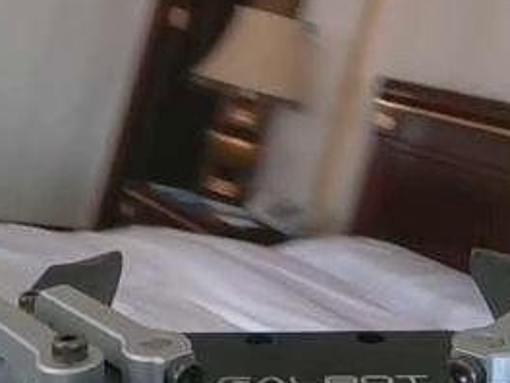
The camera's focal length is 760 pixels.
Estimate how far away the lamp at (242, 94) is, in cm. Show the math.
Physical span ≈ 64.9 cm
Opposite edges: (205, 158), (287, 17)
Apparent span = √((287 − 205)² + (158 − 17)²) = 163 px
Depth = focal length × physical span / apparent span = 760 × 64.9 / 163 = 302.6 cm
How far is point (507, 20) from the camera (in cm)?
243.8
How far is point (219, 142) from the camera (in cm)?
298.1
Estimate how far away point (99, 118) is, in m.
4.067
